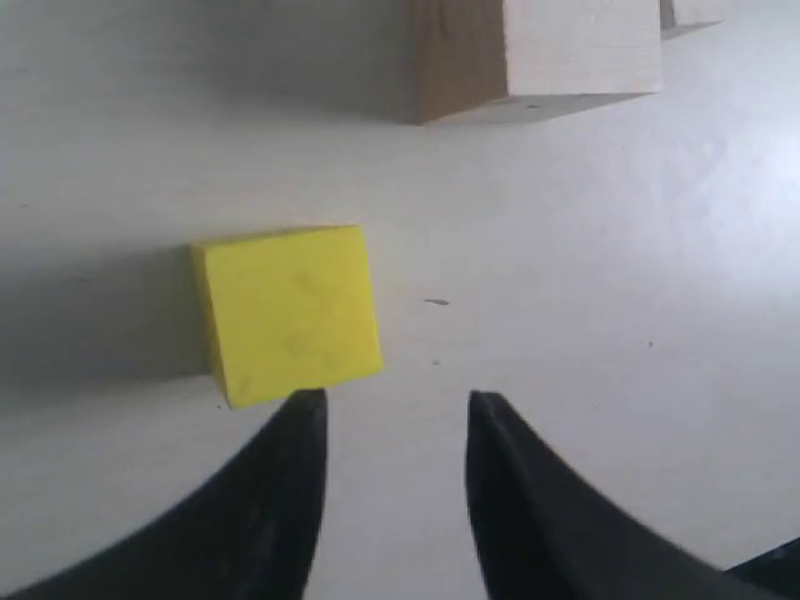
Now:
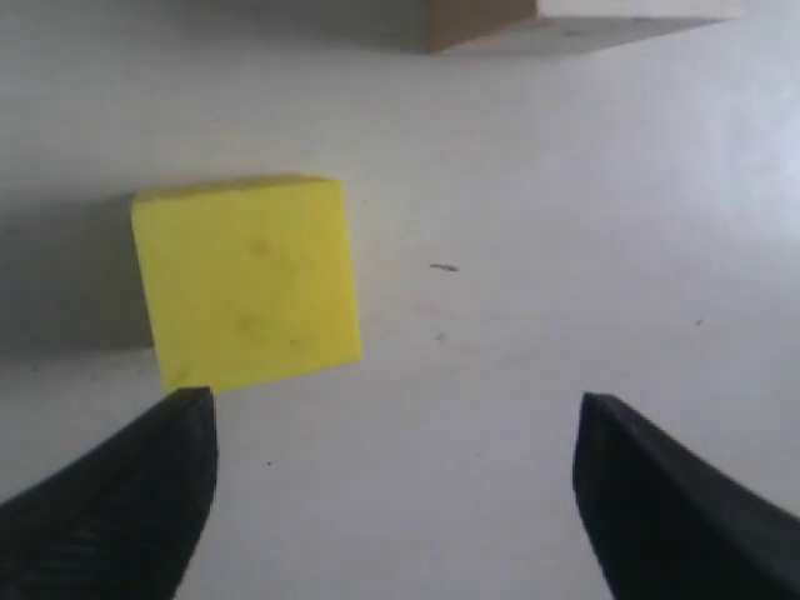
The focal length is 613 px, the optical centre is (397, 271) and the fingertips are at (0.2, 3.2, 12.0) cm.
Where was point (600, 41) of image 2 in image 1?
[556, 112]
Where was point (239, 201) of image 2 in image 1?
[287, 244]
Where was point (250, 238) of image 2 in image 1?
[296, 273]
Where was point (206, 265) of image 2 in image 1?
[263, 296]
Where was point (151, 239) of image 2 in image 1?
[222, 275]
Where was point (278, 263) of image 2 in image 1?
[318, 293]
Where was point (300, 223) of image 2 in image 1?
[334, 260]
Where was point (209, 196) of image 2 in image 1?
[264, 241]
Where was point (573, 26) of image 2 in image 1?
[534, 102]
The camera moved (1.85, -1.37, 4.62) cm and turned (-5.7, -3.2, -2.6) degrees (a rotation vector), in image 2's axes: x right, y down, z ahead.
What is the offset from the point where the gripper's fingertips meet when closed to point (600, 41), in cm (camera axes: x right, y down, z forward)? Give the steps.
Same point in image 1: (556, 112)
Lens distortion: small
With the camera's turn undone = (556, 112) rotated by (5.7, 3.2, 2.6) degrees = (608, 50)
Parallax in y = 50 - 41 = 9 px, too small to triangulate
Depth by eye ≈ 24.3 cm
Right of the camera = (x - centre x) * depth / focal length = (600 - 397) * 24.3 / 613 = 8.0 cm
Down from the camera = (y - centre y) * depth / focal length = (41 - 271) * 24.3 / 613 = -9.1 cm
Offset = (right, down, depth) - fingertips = (8.0, -9.1, 24.3) - (0.2, 3.2, 12.0) = (7.8, -12.3, 12.3) cm
Between the fingers? no
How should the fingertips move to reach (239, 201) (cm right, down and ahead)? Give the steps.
Same point in image 1: (287, 244)
Lens distortion: small
With the camera's turn undone = (287, 244) rotated by (5.7, 3.2, 2.6) degrees = (324, 179)
Parallax in x = 324 - 239 = 85 px
Pixels from centre = 324 - 397 = -73 px
Depth = (focal length * move right - pixels from centre * move ahead) / parallax = (613 * 1.85 - (-73) * 4.62) / 85 = (1134.05 - (-337.26)) / 85 = 1471.31 / 85 = 17.3 cm
Right of the camera = (x - centre x) * depth / focal length = (239 - 397) * 17.3 / 613 = -4.5 cm
Down from the camera = (y - centre y) * depth / focal length = (201 - 271) * 17.3 / 613 = -2.0 cm
Offset = (right, down, depth) - fingertips = (-4.5, -2.0, 17.3) - (0.2, 3.2, 12.0) = (-4.7, -5.2, 5.3) cm
Between the fingers? no
